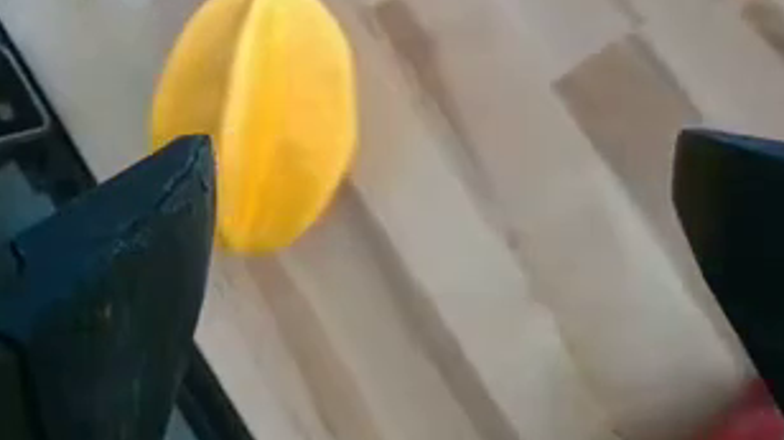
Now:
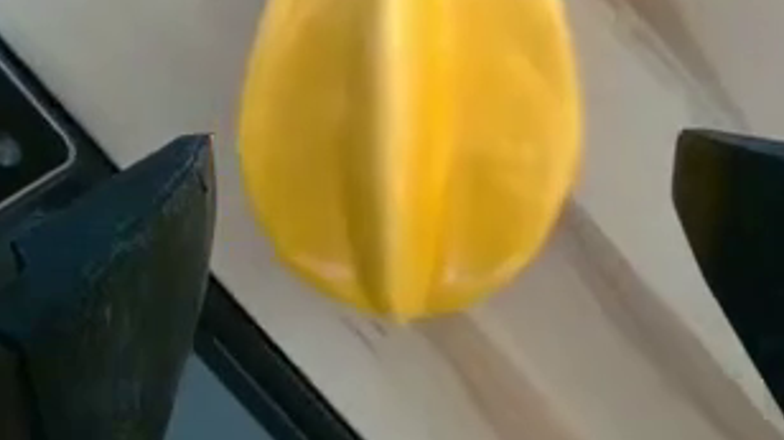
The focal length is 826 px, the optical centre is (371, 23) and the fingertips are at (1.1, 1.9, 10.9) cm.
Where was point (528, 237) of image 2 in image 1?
[313, 206]
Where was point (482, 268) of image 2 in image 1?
[286, 222]
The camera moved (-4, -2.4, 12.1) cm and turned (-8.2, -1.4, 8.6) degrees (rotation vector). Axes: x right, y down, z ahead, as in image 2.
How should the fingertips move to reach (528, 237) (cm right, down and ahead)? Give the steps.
In image 1: (313, 206)
Lens distortion: small
With the camera's turn undone = (313, 206) rotated by (8.2, 1.4, -8.6) degrees = (353, 90)
Shift in x = 353 - 528 = -175 px
Pixels from centre = 353 - 371 = -18 px
Depth = (focal length × move right - pixels from centre × move ahead) / shift = (826 × (-4) - (-18) × 12.1) / (-175) = (-3304 - (-217.8)) / (-175) = -3086.2 / (-175) = 17.6 cm
Right of the camera = (x - centre x) × depth / focal length = (528 - 371) × 17.6 / 826 = 3.3 cm
Down from the camera = (y - centre y) × depth / focal length = (237 - 23) × 17.6 / 826 = 4.6 cm
Offset = (right, down, depth) - fingertips = (3.3, 4.6, 17.6) - (1.1, 1.9, 10.9) = (2.2, 2.7, 6.7) cm
Between the fingers? no
